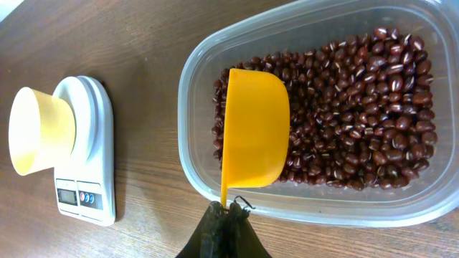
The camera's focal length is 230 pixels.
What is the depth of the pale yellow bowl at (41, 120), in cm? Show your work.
True size: about 10.1 cm
Edge pixels: (41, 92), (41, 169)
Apparent size = 169 - 92 = 77 px
Distance = focal length * true size / apparent size = 230 * 10.1 / 77 = 30.2 cm
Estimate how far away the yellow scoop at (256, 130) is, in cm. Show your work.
True size: about 5.6 cm
Edge pixels: (252, 187), (261, 72)
Apparent size = sqrt((261 - 252)^2 + (187 - 72)^2) = 115 px
Distance = focal length * true size / apparent size = 230 * 5.6 / 115 = 11.2 cm
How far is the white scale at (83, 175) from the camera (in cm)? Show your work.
True size: about 21.7 cm
Edge pixels: (81, 76), (85, 220)
Apparent size = sqrt((85 - 81)^2 + (220 - 76)^2) = 144 px
Distance = focal length * true size / apparent size = 230 * 21.7 / 144 = 34.7 cm
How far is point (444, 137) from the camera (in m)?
0.108
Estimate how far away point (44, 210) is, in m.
0.465
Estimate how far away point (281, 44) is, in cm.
15.4
